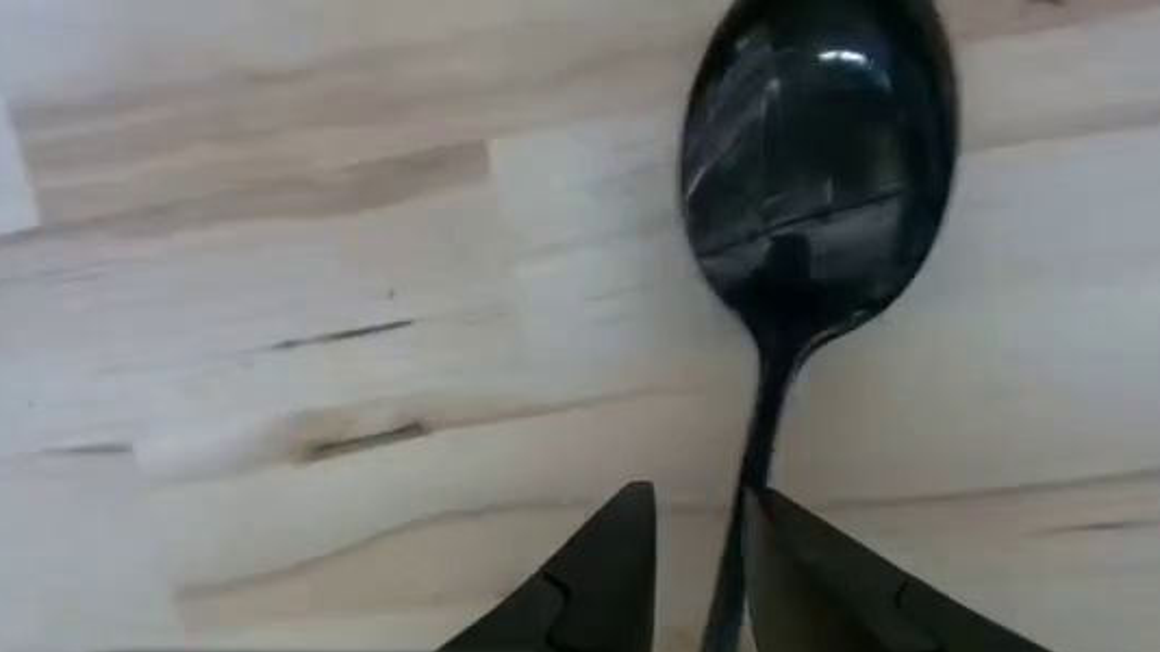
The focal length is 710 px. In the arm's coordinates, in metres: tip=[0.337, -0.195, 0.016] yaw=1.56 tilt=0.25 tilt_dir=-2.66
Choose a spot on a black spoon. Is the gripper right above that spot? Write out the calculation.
Black spoon: at (815, 151)
Where the gripper would land: (707, 474)
Gap right in the picture: about 0.016 m
Gap up in the picture: about 0.055 m
Picture right, in the arm's axes = (cos(yaw), sin(yaw)) = (cos(1.56), sin(1.56)) = (0.011, 1.000)
Picture up, in the arm's axes = (-sin(yaw), cos(yaw)) = (-1.000, 0.011)
Move = gap right * picture right + gap up * picture up = 0.016 * (0.011, 1.000) + 0.055 * (-1.000, 0.011) = (-0.055, 0.017) m
Goal = tip + move = (0.337, -0.195) + (-0.055, 0.017) = (0.282, -0.178) m
Length of the move = sqrt((-0.055)^2 + 0.017^2) = 0.058 m
Lined up (within 0.02 m)? 0.058 >= 0.02, so no
